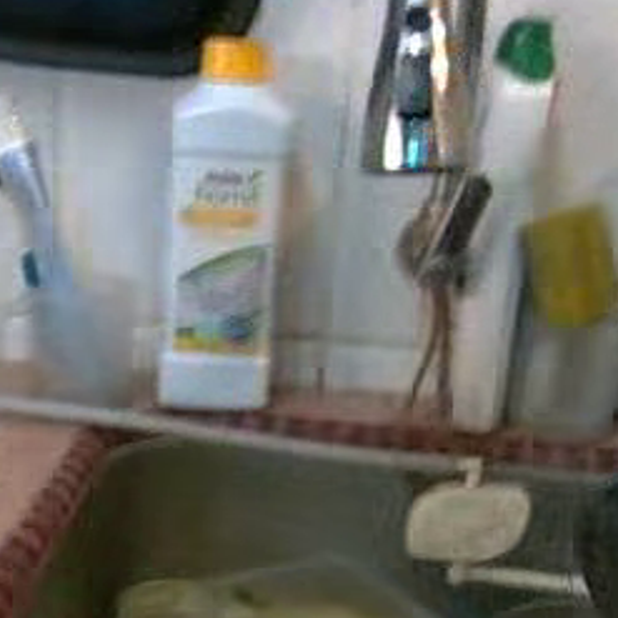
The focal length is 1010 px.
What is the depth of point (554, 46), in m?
0.610
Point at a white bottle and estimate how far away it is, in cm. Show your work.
Pixel: (231, 123)
Edge pixels: (216, 409), (238, 37)
Span in the image = √((238 − 216)² + (409 − 37)²) = 373 px
True span ≈ 22.4 cm
Depth = focal length × true span ÷ span in the image = 1010 × 22.4 ÷ 373 = 60.7 cm
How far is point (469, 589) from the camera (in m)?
0.630
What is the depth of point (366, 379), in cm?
69.9
